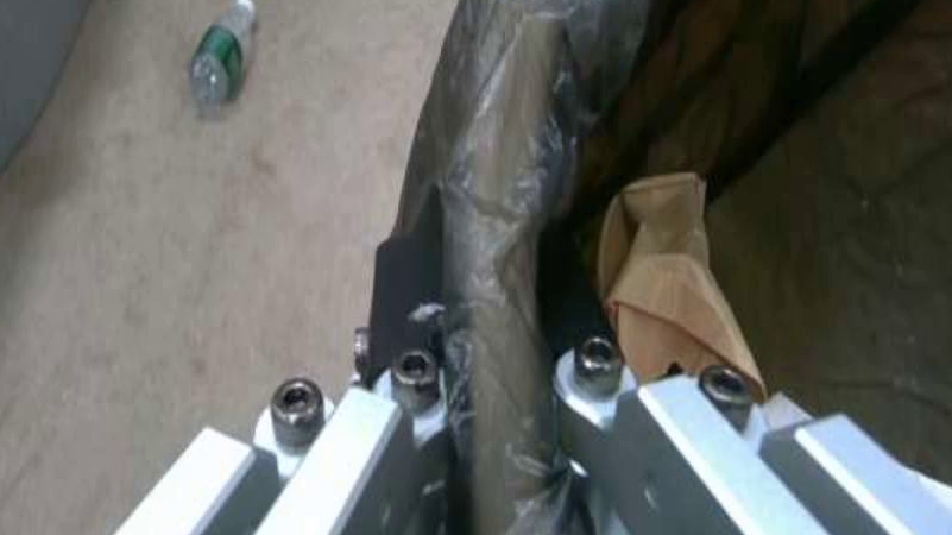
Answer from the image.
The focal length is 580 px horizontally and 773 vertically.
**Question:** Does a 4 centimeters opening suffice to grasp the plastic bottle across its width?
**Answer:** nope

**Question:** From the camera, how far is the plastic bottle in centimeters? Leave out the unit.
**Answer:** 76.1

